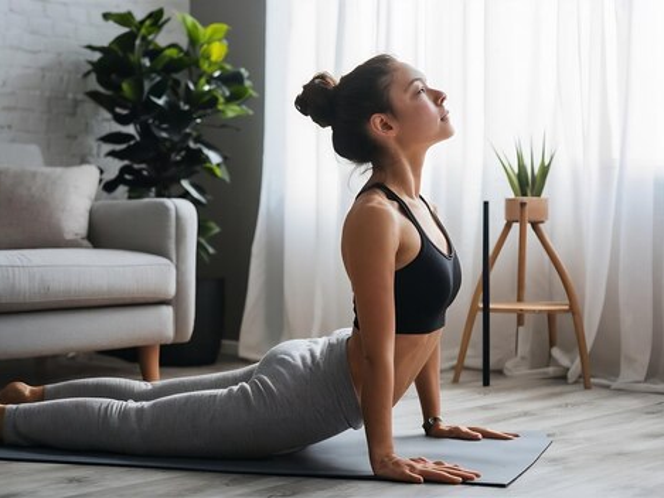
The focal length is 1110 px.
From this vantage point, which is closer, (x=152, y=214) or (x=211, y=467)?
(x=211, y=467)

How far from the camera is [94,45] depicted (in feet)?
14.8

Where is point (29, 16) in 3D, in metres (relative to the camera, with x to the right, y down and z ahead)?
(-1.24, -0.95, 4.52)

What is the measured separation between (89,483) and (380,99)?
3.08 ft

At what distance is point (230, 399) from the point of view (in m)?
2.23

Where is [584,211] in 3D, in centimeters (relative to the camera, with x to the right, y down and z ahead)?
(85, -13, 379)

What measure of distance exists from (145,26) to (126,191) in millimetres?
769

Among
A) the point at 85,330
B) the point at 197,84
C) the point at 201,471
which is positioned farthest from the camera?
the point at 197,84

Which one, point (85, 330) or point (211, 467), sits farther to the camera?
point (85, 330)

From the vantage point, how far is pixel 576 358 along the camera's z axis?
149 inches

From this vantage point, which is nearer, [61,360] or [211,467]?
[211,467]

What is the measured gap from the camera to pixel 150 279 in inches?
141

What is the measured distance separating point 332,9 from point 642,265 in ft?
5.40

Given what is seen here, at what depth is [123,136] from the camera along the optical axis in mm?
4445

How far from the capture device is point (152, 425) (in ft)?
7.53

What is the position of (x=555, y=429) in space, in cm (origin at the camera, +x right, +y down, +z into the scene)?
(56, 46, 282)

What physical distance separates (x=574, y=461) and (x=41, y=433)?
1.15m

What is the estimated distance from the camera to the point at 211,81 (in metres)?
4.42

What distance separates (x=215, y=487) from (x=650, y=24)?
2.26 m

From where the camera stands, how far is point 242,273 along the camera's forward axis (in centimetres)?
493

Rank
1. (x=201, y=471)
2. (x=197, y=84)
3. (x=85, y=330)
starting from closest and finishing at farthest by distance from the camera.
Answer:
(x=201, y=471)
(x=85, y=330)
(x=197, y=84)

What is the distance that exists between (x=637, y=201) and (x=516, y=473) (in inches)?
66.8

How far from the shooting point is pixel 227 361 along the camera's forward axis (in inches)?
178
